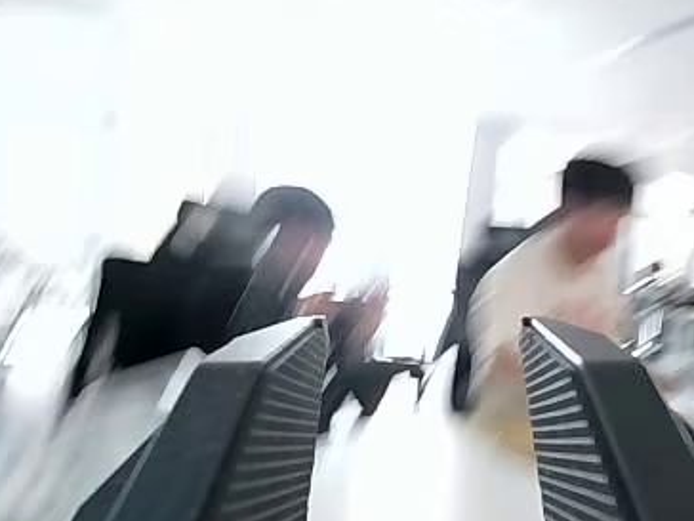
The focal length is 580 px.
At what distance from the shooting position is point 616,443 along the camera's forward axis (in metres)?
0.057

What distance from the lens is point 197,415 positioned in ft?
0.224

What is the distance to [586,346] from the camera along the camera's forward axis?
0.243 feet

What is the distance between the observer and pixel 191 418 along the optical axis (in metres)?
0.068
